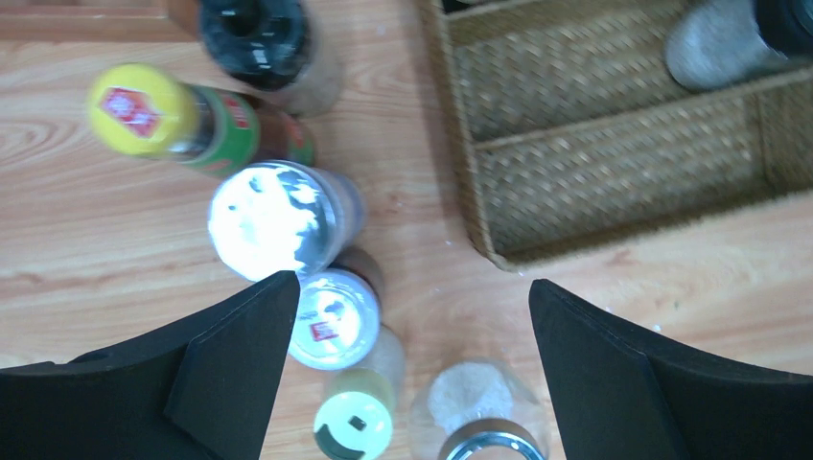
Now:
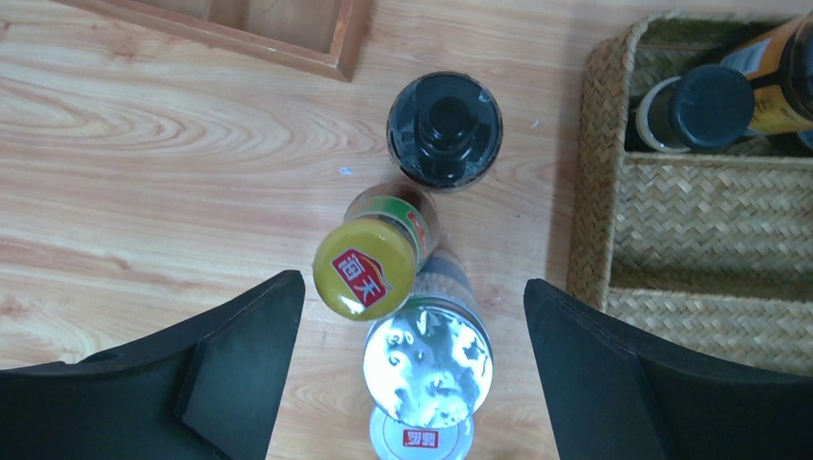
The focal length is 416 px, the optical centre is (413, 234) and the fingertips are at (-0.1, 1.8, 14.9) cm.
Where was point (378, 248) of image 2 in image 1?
[143, 80]
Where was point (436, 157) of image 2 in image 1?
[241, 44]
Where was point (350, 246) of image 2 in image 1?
[113, 86]
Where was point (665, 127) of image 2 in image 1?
out of view
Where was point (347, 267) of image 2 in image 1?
[116, 106]
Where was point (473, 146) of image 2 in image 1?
[275, 29]
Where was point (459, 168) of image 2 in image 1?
[268, 49]
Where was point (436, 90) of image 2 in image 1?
out of view
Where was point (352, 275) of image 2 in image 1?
[123, 111]
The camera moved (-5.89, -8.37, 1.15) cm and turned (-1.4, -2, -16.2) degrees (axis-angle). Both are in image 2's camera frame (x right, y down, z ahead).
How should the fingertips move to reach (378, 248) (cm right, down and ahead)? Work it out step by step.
Match in image 1: (143, 80)
Lens distortion: small
Without the rotation = (143, 80) rotated by (1.4, 2, 16.2) degrees = (214, 5)
Shift in y = 5 - 248 = -243 px
Pixels from centre = 5 - 234 = -229 px
Depth = (focal length * move down - pixels from centre * move ahead) / shift = (416 * (-8.37) - (-229) * 1.15) / (-243) = (-3481.92 - (-263.35)) / (-243) = -3218.57 / (-243) = 13.2 cm
Right of the camera = (x - centre x) * depth / focal length = (378 - 413) * 13.2 / 416 = -1.1 cm
Down from the camera = (y - centre y) * depth / focal length = (248 - 234) * 13.2 / 416 = 0.4 cm
From the fingertips = (right, down, depth) - fingertips = (-1.1, 0.4, 13.2) - (-0.1, 1.8, 14.9) = (-1.0, -1.4, -1.7) cm
Between the fingers? no
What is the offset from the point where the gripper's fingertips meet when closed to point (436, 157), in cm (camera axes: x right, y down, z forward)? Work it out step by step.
Match in image 1: (241, 44)
Lens distortion: small
Without the rotation = (241, 44) rotated by (1.4, 2, 16.2) degrees = (316, -5)
Shift in y = -5 - 157 = -162 px
Pixels from centre = -5 - 234 = -239 px
Depth = (focal length * move down - pixels from centre * move ahead) / shift = (416 * (-8.37) - (-239) * 1.15) / (-162) = (-3481.92 - (-274.85)) / (-162) = -3207.07 / (-162) = 19.8 cm
Right of the camera = (x - centre x) * depth / focal length = (436 - 413) * 19.8 / 416 = 1.1 cm
Down from the camera = (y - centre y) * depth / focal length = (157 - 234) * 19.8 / 416 = -3.7 cm
From the fingertips = (right, down, depth) - fingertips = (1.1, -3.7, 19.8) - (-0.1, 1.8, 14.9) = (1.2, -5.5, 4.9) cm
Between the fingers? no
